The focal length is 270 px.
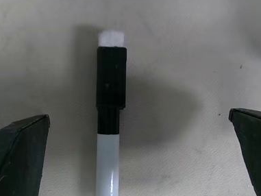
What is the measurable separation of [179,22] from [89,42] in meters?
0.041

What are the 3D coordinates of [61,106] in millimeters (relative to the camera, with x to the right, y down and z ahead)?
(-28, 3, 109)

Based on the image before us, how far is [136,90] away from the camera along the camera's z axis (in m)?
0.115

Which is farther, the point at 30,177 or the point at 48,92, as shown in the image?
the point at 48,92

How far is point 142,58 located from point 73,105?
3.5 centimetres

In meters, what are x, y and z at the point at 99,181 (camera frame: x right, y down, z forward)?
(-0.012, 0.032, 0.105)

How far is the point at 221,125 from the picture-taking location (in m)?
0.120

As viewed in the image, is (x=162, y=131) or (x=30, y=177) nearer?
(x=30, y=177)

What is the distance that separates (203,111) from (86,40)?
0.192 feet

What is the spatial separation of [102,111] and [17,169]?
4.1 cm

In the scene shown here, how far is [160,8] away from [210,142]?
6.2cm

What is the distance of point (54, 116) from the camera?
0.108 m

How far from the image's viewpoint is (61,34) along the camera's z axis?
0.111m

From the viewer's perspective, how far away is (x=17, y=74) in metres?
0.107

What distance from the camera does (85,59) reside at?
0.112 metres

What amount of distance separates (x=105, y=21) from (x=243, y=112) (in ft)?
0.215

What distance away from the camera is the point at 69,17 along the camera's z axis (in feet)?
0.367

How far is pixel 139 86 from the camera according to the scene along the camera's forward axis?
11.5 cm

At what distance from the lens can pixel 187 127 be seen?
11.7cm

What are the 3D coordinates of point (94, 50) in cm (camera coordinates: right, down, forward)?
(-1.5, -2.0, 11.3)

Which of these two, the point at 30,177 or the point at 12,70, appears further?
the point at 12,70
